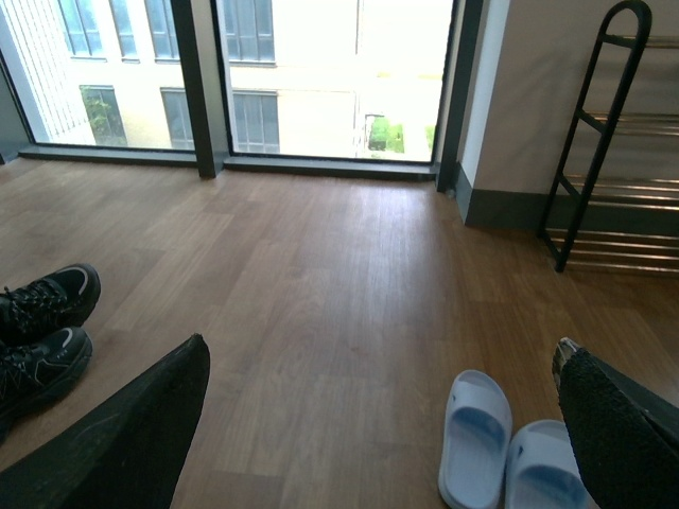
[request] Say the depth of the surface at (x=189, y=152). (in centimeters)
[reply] It's roughly 169.1 centimeters from the lens.
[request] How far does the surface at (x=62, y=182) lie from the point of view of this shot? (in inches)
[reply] That's 56.1 inches.
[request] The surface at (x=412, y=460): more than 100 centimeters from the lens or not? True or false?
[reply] False.
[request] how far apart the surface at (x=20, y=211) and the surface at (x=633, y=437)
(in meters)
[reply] approx 1.537 meters
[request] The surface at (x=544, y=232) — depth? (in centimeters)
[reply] Roughly 115.8 centimeters.
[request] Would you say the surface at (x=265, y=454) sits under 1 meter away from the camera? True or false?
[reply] True.
